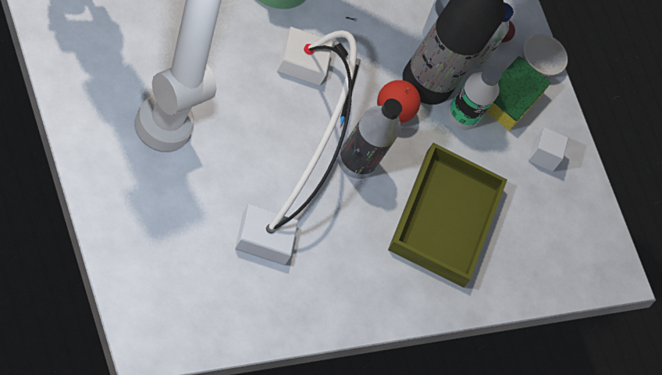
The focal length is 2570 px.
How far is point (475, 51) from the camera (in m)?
4.079
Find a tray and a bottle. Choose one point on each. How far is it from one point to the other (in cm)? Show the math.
Tray: at (448, 215), depth ≈ 411.1 cm
Bottle: at (475, 98), depth ≈ 413.2 cm
Offset in the image plane ≈ 19.2 cm
Depth offset = 413.2 - 411.1 = 2.1 cm
Total distance = sqrt(offset in the image plane^2 + depth offset^2) = sqrt(19.2^2 + 2.1^2) = 19.3 cm
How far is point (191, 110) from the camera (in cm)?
405.1
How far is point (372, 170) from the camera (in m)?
4.083
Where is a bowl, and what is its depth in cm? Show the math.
Pixel: (545, 54)
Edge pixels: (528, 39), (563, 69)
Span in the image = sqrt((563 - 528)^2 + (69 - 39)^2) = 46 px
Real span ≈ 7.7 cm
Depth = focal length * real span / span in the image = 2570 * 7.7 / 46 = 430.2 cm
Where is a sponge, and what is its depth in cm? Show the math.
Pixel: (517, 92)
Edge pixels: (499, 80), (530, 106)
Span in the image = sqrt((530 - 499)^2 + (106 - 80)^2) = 40 px
Real span ≈ 6.7 cm
Depth = focal length * real span / span in the image = 2570 * 6.7 / 40 = 430.5 cm
